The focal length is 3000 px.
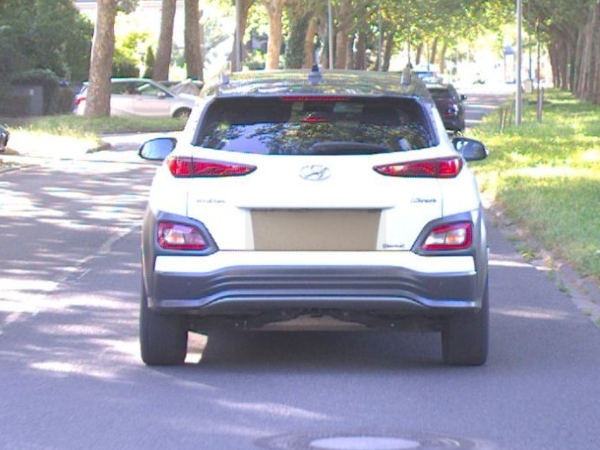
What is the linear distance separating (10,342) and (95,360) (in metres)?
1.26

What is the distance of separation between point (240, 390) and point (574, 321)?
15.0 ft

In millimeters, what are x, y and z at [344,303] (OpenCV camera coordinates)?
(216, 379, 14574)

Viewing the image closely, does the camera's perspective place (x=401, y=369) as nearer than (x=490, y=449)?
No

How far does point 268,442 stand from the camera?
492 inches

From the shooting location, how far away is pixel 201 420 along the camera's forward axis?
43.9ft

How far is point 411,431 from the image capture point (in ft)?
42.3

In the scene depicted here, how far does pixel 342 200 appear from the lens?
1457 centimetres

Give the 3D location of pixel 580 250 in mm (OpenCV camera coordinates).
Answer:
(2286, 209, 24461)

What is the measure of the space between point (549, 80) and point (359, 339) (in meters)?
57.8

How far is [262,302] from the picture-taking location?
14568mm

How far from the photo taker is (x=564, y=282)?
22.0 meters

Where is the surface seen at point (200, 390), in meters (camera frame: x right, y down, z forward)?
(-0.49, 0.80, 14.60)

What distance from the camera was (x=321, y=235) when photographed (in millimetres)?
14578

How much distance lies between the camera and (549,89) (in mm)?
72747

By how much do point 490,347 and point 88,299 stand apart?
5645 millimetres

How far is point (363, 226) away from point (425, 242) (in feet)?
1.04

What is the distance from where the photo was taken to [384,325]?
14994mm

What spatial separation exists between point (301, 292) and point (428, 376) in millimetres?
1006
